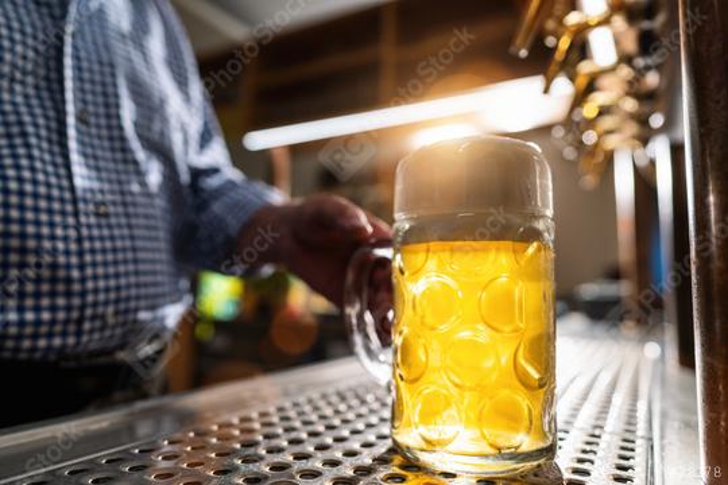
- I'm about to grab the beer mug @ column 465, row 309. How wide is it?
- ~12.8 centimetres.
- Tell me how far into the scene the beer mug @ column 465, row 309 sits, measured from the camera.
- ~47.8 centimetres.
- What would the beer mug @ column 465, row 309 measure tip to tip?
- ~20.5 centimetres.
